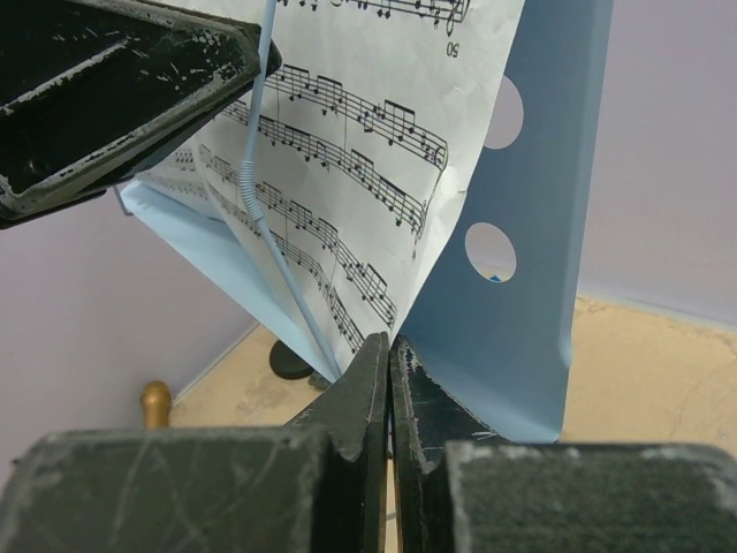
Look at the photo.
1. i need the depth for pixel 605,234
30.0 in.
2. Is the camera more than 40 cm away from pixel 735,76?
Yes.
